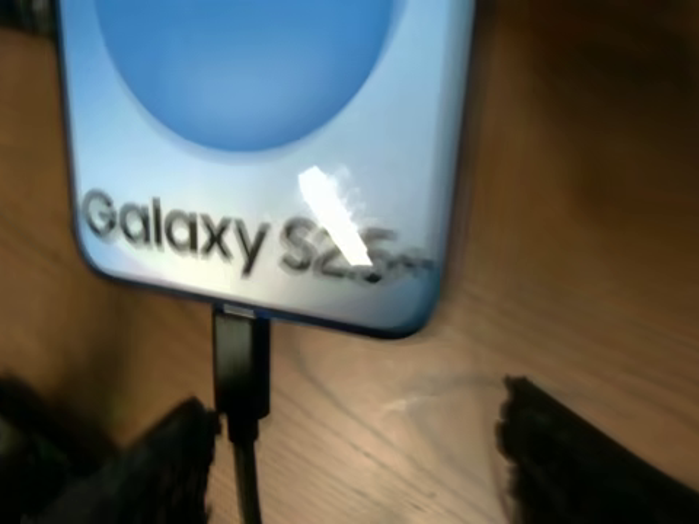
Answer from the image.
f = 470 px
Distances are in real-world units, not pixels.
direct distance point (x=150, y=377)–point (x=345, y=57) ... 0.342 m
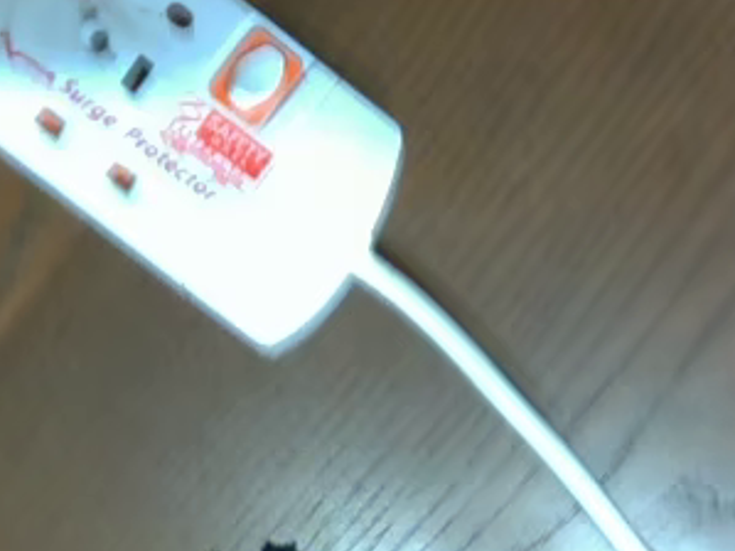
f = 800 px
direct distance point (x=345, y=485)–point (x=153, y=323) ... 0.075 m
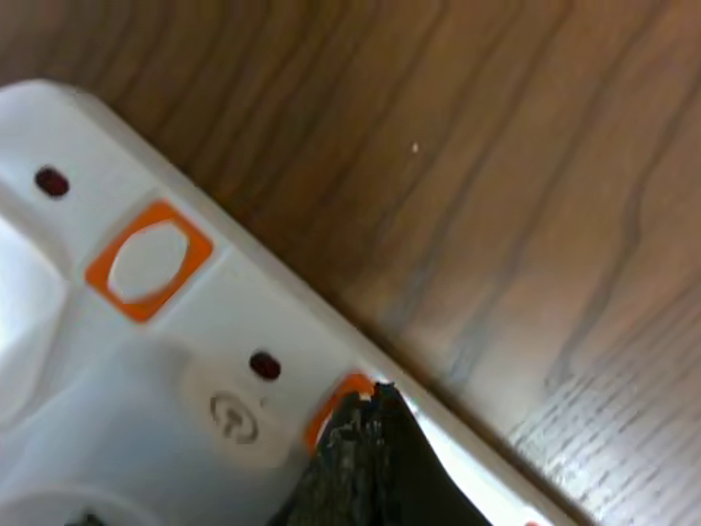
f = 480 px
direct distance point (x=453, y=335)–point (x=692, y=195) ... 0.068 m
